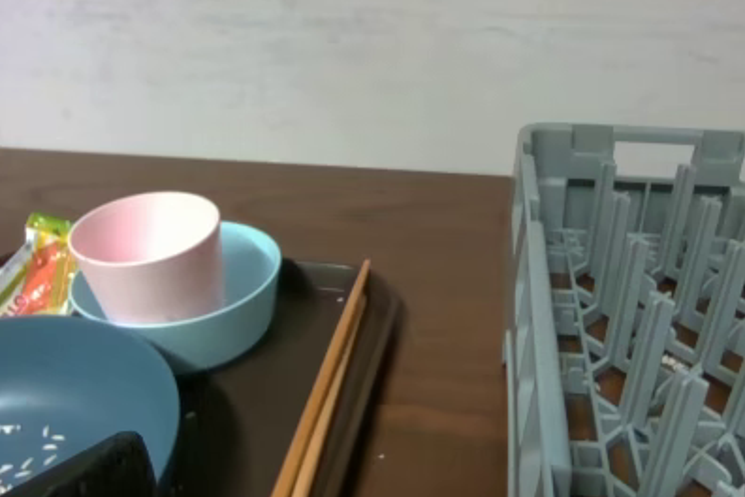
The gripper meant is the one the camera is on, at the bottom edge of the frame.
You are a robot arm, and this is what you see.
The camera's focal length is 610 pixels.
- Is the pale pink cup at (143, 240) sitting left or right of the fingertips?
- left
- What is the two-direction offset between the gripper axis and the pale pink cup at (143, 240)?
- 17.2 cm left, 6.3 cm down
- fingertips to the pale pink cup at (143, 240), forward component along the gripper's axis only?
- 24.7 cm
